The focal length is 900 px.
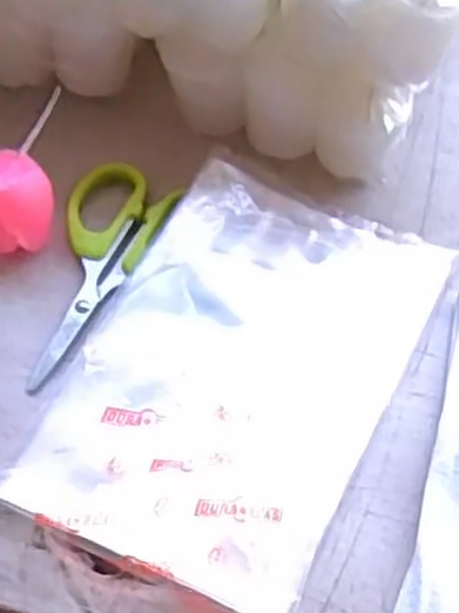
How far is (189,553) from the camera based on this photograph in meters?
0.304

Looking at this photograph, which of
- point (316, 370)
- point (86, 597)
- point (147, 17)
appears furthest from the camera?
point (147, 17)

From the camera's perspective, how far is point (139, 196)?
1.355 feet

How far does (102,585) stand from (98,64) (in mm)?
242

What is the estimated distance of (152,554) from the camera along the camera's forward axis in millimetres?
308

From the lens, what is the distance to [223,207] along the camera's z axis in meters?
0.398

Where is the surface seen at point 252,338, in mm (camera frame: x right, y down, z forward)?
(10, 14, 373)

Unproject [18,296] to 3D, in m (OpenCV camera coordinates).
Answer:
(-0.087, -0.003, 0.387)

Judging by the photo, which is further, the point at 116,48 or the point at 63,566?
the point at 116,48

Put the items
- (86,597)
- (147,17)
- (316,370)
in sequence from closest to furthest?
(86,597), (316,370), (147,17)

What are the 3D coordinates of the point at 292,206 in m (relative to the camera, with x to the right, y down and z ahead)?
(0.029, -0.044, 0.411)

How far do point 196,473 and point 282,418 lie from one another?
42 mm

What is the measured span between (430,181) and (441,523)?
0.175 m

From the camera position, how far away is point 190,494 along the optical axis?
31.5cm

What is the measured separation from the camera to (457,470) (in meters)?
0.326

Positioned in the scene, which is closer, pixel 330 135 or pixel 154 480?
pixel 154 480

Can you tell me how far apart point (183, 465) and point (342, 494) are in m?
0.061

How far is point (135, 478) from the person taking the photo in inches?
12.71

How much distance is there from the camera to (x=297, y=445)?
33.2cm

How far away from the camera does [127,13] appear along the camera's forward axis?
0.403 m

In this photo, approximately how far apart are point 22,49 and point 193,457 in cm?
22.3

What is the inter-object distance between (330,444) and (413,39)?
0.167 m

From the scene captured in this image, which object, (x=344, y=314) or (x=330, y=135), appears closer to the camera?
(x=344, y=314)
